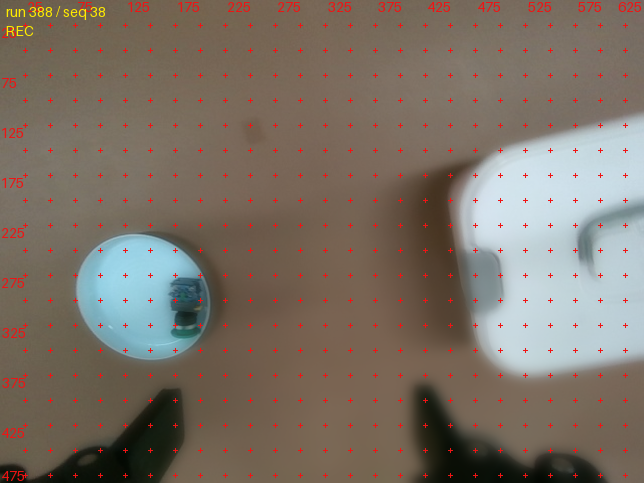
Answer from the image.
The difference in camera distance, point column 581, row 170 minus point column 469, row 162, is -0.152 m.
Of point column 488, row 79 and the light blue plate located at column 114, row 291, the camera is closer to point column 488, row 79.
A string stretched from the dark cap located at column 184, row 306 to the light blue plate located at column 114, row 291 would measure 0.114 m.
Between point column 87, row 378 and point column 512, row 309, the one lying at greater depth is point column 87, row 378.
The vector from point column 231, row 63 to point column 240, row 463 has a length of 0.589 m.
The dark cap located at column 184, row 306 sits 0.524 m from the camera.
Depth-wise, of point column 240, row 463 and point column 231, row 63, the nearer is point column 231, row 63.
